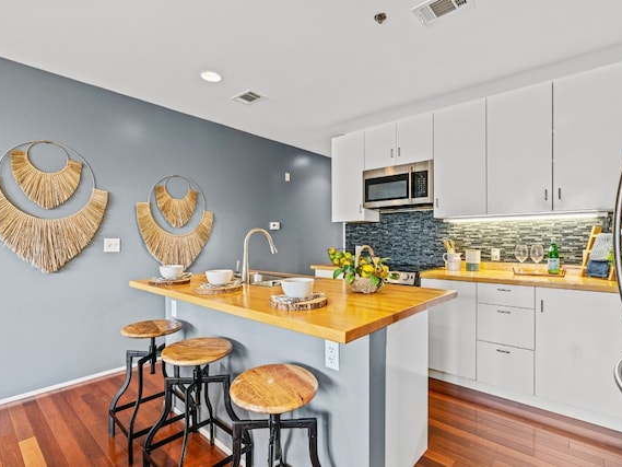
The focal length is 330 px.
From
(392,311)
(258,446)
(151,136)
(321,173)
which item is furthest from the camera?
(321,173)

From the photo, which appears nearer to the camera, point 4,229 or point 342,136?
point 4,229

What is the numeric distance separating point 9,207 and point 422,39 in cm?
311

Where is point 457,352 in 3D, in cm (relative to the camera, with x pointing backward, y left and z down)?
(-265, -119, 96)

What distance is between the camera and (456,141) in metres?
2.99

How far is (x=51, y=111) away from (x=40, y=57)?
15.8 inches

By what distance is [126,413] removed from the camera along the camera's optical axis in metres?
2.32

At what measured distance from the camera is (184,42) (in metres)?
2.22

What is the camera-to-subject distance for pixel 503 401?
7.84ft

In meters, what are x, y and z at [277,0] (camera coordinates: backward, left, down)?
(-1.82, 0.18, -1.27)

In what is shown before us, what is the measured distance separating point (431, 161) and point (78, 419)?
3446 millimetres

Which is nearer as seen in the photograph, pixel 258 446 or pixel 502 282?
pixel 258 446

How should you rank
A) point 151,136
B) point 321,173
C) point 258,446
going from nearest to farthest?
point 258,446
point 151,136
point 321,173

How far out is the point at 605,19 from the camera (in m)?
1.87

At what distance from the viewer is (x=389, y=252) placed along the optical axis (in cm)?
384

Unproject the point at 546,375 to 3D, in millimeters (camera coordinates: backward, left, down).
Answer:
(-2245, -1628, 983)

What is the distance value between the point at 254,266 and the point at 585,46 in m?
3.63

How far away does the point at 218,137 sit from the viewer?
149 inches

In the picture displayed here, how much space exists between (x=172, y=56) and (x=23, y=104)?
1222 millimetres

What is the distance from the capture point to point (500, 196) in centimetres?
275

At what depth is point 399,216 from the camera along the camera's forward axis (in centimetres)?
374

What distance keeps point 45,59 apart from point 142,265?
175 cm
